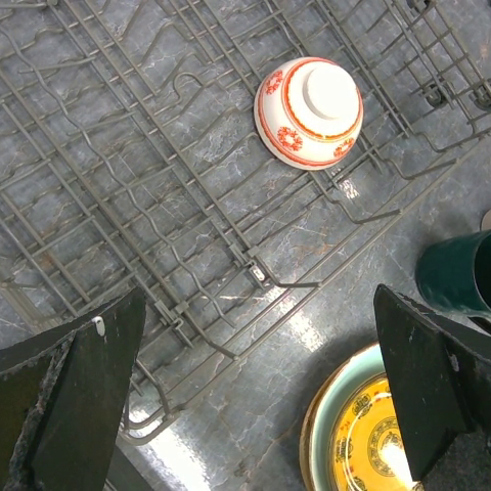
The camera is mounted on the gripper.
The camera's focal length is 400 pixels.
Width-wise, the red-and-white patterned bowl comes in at 9.9 cm.
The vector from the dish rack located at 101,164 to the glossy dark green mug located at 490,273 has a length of 41.4 cm.
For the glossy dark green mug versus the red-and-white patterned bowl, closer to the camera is the red-and-white patterned bowl.
